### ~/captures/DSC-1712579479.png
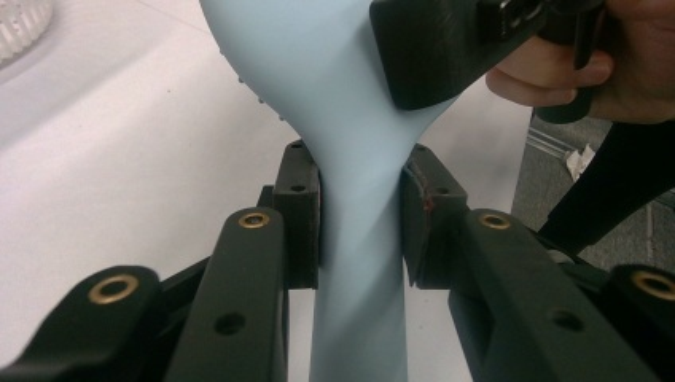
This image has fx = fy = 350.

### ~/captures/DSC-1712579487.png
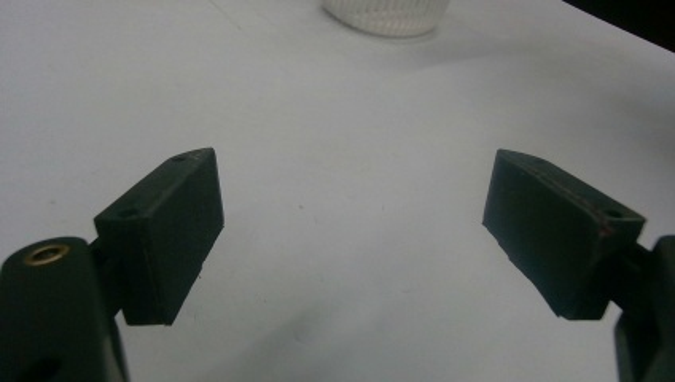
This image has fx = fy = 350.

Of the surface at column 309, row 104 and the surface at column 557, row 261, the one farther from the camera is the surface at column 309, row 104.
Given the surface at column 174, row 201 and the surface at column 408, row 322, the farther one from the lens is the surface at column 408, row 322.
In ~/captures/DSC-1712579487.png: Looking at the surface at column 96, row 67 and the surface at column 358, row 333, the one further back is the surface at column 96, row 67.
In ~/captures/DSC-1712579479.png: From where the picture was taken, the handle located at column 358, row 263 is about 9.0 cm away.
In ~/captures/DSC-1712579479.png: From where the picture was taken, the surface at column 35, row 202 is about 15.7 cm away.
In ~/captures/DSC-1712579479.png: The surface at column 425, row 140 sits 22.0 cm from the camera.
